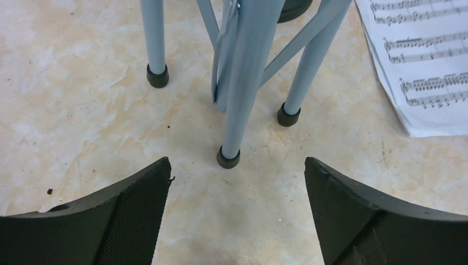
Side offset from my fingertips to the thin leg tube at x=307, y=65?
5 centimetres right.
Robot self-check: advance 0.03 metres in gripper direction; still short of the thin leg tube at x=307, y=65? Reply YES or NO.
YES.
